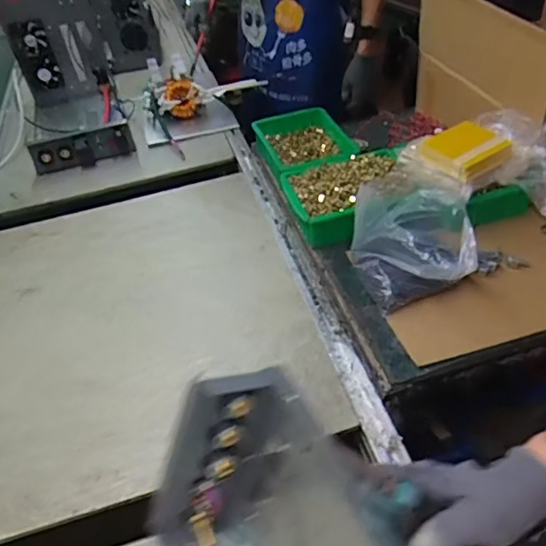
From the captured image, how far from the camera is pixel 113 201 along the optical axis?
118.3 cm

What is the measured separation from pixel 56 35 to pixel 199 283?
1.079 metres

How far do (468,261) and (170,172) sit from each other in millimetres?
767

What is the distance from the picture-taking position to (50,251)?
41.40 inches

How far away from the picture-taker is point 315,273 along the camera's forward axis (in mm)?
923

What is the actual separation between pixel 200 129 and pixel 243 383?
109.2cm

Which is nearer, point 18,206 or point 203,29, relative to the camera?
point 18,206

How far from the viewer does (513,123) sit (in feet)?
2.979

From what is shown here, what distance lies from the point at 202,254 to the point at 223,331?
21.2 centimetres

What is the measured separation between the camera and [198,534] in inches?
22.06

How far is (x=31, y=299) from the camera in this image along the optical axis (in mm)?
951

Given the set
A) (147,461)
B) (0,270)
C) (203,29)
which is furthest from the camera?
(203,29)

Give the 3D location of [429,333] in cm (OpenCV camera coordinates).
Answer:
(23.4, 9.0, 75.7)

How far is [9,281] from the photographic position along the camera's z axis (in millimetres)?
996

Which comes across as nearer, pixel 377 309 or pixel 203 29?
pixel 377 309

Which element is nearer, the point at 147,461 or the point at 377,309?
the point at 147,461

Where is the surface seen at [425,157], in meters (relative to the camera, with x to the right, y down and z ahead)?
(0.284, -0.215, 0.942)

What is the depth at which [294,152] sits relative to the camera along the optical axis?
1205 millimetres

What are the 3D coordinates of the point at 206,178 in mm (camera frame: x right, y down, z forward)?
(-162, -228, 1226)

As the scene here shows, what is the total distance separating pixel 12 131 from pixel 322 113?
92.5 cm

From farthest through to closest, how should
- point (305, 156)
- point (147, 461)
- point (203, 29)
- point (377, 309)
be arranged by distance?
point (203, 29) > point (305, 156) > point (377, 309) > point (147, 461)

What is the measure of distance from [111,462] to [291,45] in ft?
4.129

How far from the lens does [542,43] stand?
0.852 meters
